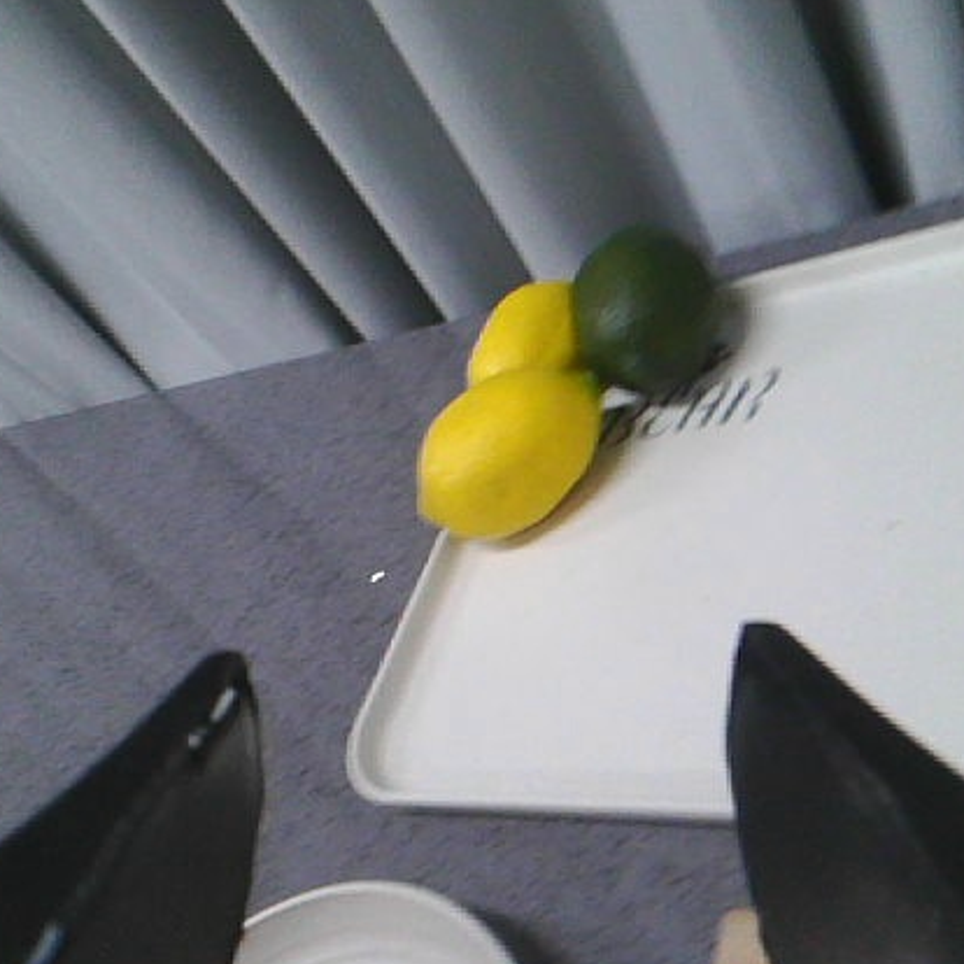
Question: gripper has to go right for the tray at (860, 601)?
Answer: yes

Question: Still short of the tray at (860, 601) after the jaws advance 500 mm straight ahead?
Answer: no

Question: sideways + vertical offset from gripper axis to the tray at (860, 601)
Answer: 122 mm right / 124 mm down

